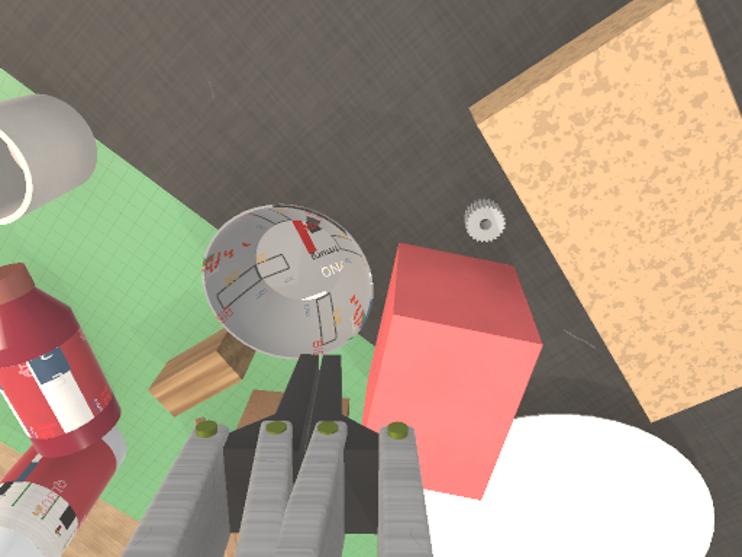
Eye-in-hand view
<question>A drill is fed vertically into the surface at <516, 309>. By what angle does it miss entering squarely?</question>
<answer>90 deg</answer>
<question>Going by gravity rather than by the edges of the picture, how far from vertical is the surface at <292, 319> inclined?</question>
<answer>35 deg</answer>
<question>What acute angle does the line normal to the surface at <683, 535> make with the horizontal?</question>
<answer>67 deg</answer>
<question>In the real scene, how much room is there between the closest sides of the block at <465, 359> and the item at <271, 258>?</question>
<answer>0.009 m</answer>
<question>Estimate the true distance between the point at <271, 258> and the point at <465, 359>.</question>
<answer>0.130 m</answer>
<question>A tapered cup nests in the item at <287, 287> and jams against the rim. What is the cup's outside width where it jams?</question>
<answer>0.087 m</answer>
